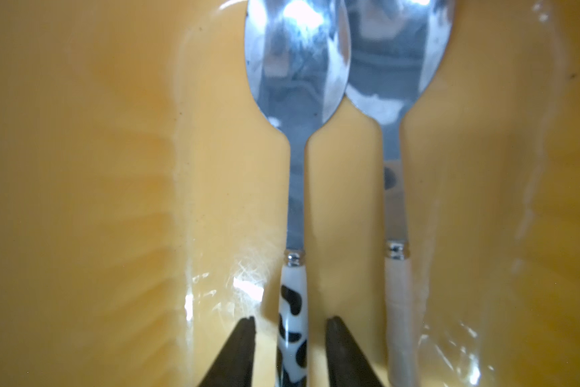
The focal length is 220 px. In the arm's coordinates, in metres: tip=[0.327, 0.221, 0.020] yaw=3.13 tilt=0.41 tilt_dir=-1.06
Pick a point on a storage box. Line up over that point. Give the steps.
Storage box: at (80, 174)
Spot straight below the gripper: (291, 328)
Offset right in the image: about -0.061 m
Offset up in the image: about 0.059 m
Image right, in the arm's axes = (cos(yaw), sin(yaw)) = (cos(3.13), sin(3.13)) = (-1.000, 0.012)
Image up, in the arm's axes = (-sin(yaw), cos(yaw)) = (-0.012, -1.000)
Move = offset right * image right + offset up * image up = -0.061 * (-1.000, 0.012) + 0.059 * (-0.012, -1.000) = (0.060, -0.060) m
New position = tip + move = (0.327, 0.221) + (0.060, -0.060) = (0.387, 0.161) m
Distance to move = sqrt(0.060^2 + (-0.060)^2) = 0.085 m
Lined up before moving (within 0.02 m)? 0.085 >= 0.02, so no
